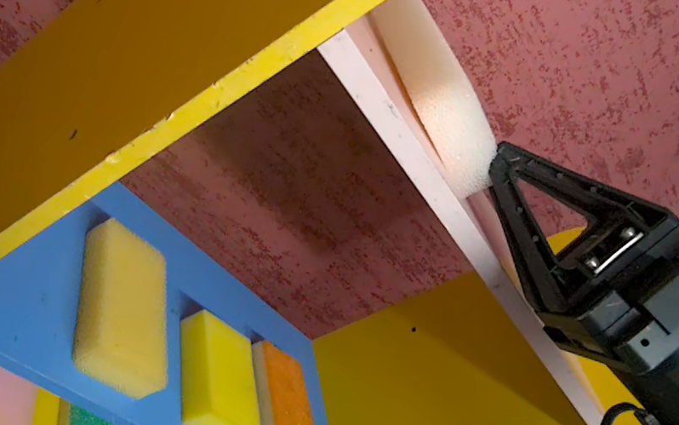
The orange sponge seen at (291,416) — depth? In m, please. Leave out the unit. 0.589
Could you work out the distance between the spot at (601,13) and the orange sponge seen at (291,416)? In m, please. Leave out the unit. 0.478
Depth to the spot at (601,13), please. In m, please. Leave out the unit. 0.629
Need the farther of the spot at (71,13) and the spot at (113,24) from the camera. spot at (71,13)
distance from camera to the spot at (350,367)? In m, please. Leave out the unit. 0.722
